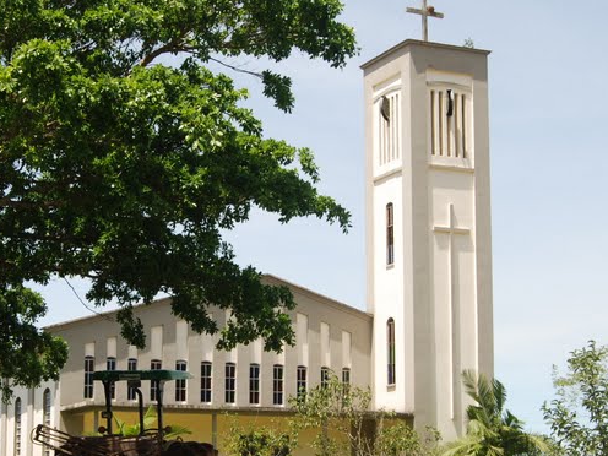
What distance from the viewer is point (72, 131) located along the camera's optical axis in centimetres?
1478

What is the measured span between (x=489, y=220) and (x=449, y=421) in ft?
25.5

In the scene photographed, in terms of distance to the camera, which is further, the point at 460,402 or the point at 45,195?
the point at 460,402

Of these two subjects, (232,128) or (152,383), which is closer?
(232,128)

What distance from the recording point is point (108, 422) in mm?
19501

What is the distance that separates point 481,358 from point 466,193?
6.25m

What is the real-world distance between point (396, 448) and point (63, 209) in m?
14.9

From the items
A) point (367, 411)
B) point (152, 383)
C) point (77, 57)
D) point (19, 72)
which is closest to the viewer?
point (19, 72)

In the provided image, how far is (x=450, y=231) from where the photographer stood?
45.2m

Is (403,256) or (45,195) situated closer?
(45,195)

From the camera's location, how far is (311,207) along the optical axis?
18.0 metres

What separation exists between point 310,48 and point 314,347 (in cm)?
2787

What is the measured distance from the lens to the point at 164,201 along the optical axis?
1624 cm

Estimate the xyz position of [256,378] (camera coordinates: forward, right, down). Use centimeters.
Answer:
(4332, -171, 545)

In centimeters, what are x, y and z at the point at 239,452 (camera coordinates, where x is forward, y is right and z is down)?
(2972, -161, 562)

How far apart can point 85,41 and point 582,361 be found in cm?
871

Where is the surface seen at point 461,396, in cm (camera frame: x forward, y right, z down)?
(4470, 582, 625)

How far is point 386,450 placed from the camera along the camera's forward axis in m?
28.1

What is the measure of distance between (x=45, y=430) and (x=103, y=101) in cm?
814

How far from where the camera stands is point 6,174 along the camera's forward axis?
16.2 meters

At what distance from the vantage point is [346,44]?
59.3 feet

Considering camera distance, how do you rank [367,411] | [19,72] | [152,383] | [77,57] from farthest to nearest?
[367,411]
[152,383]
[77,57]
[19,72]

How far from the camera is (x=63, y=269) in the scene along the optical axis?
1827cm
